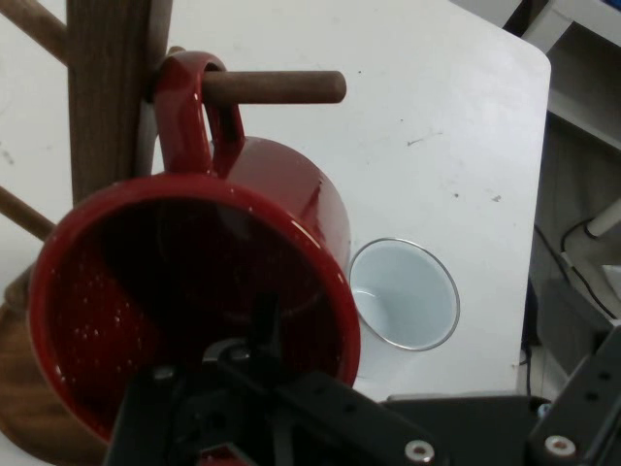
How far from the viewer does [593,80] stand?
54.09 inches

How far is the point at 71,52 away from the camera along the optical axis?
6.62 inches

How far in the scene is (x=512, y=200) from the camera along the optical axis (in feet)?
1.980

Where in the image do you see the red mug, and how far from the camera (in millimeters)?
(194, 291), 246 millimeters

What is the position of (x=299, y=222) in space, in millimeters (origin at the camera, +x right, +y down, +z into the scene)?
(-3, -3, 158)

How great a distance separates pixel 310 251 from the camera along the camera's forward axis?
0.517 feet

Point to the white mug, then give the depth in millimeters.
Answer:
(402,291), 462 millimeters

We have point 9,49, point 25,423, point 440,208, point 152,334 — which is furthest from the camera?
point 440,208

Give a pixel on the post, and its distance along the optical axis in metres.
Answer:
(108, 96), 0.175 metres

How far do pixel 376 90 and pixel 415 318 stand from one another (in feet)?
0.907

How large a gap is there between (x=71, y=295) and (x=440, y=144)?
19.19 inches

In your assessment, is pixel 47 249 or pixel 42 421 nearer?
pixel 47 249

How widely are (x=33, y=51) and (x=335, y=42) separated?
30.0 cm

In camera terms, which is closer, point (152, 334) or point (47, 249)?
point (47, 249)

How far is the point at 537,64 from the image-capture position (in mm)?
740

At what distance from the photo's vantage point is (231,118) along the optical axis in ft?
0.701

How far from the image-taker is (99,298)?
20.5 centimetres

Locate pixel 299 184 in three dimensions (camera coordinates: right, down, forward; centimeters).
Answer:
(-0.4, -1.6, 19.3)

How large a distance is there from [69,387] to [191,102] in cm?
9.7

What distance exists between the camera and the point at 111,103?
6.94 inches
